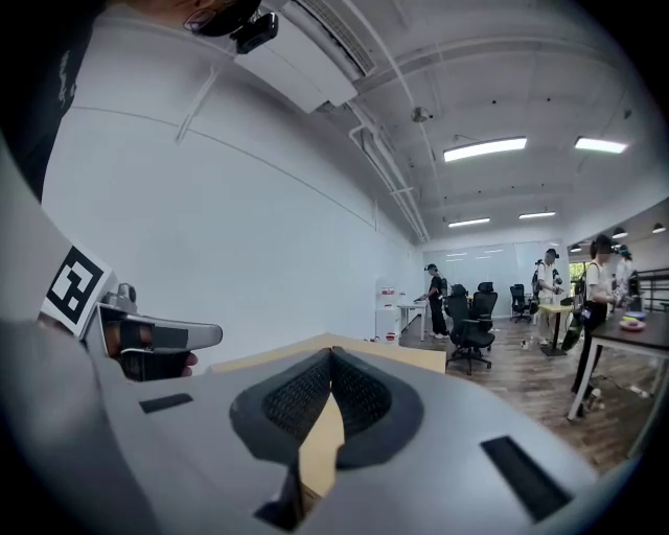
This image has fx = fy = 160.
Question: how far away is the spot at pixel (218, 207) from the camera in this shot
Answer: About 0.72 m

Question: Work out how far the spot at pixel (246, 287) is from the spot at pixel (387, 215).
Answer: About 2.81 m

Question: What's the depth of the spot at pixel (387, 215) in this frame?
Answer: About 2.91 m

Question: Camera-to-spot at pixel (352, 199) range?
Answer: About 1.89 m

